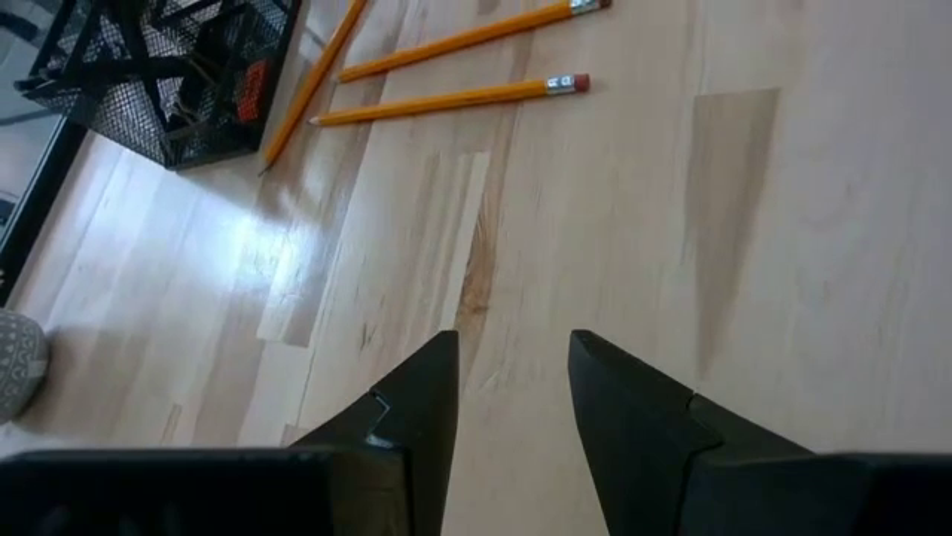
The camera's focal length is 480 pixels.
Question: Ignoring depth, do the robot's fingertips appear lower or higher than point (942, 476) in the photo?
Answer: Higher

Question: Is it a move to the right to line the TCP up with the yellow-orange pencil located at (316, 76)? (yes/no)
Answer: No

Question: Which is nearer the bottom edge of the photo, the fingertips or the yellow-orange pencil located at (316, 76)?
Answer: The fingertips

